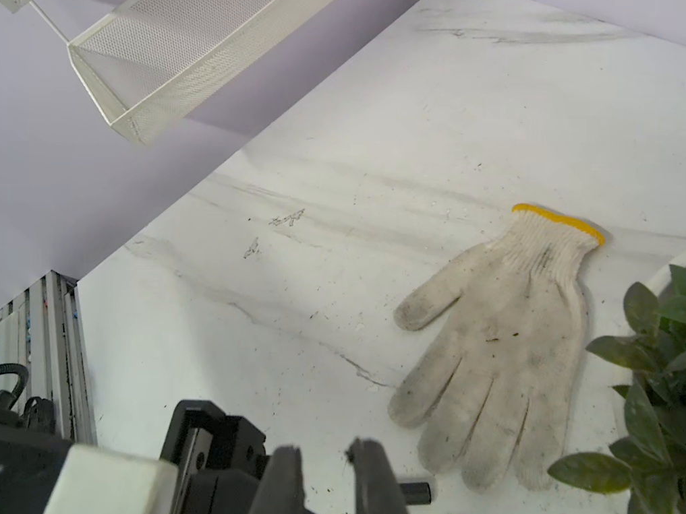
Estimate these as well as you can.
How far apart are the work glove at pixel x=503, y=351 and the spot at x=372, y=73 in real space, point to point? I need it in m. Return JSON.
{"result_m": 0.405}

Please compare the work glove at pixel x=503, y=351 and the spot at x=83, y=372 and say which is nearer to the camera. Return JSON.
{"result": "work glove at pixel x=503, y=351"}

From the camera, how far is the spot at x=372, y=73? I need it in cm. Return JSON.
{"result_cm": 61.6}

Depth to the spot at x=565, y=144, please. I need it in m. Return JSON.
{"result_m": 0.445}

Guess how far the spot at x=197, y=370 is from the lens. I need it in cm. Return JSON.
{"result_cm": 48.1}

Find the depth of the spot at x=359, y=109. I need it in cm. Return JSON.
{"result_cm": 59.1}

